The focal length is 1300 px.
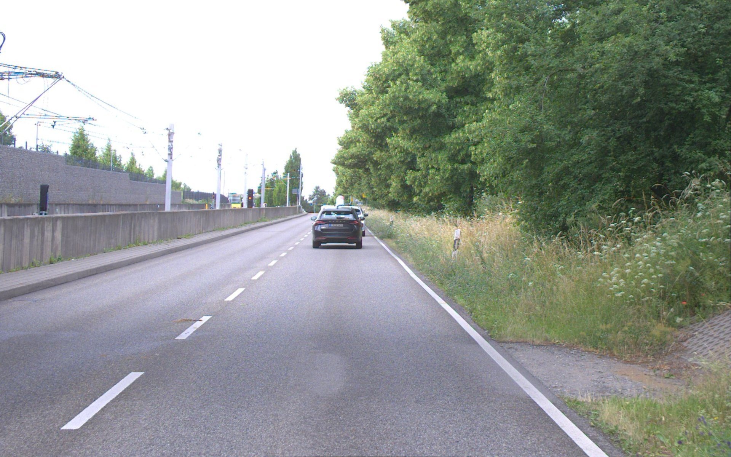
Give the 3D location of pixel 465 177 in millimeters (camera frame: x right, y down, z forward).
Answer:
(3093, -1391, 39314)

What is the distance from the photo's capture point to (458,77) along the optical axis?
40.4 meters

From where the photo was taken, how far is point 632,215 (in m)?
21.1

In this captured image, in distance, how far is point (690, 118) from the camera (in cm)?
2114

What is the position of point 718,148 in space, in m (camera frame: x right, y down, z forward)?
(5.55, -1.17, 20.38)

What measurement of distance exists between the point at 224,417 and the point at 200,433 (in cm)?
62

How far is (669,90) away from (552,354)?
765 cm

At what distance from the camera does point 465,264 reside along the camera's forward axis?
81.4 feet

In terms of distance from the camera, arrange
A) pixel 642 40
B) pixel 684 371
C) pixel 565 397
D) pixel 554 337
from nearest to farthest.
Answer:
pixel 565 397 → pixel 684 371 → pixel 554 337 → pixel 642 40

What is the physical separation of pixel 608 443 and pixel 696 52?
11430 millimetres

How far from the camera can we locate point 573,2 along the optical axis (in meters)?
21.8

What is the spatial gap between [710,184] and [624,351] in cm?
629

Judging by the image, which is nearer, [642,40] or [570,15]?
[642,40]

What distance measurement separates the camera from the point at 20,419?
367 inches

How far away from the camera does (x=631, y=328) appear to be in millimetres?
15201

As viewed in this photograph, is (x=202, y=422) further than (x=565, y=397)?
No

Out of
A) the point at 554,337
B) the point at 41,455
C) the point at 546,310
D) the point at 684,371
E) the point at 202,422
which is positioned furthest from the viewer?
the point at 546,310

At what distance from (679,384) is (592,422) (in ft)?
11.1

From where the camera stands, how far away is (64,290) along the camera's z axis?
22.9 m

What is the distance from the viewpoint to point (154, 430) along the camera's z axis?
8810mm

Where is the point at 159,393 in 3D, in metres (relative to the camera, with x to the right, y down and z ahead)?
(-1.64, 1.36, 10.53)

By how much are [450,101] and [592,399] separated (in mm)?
29136

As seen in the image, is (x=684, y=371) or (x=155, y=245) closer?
(x=684, y=371)
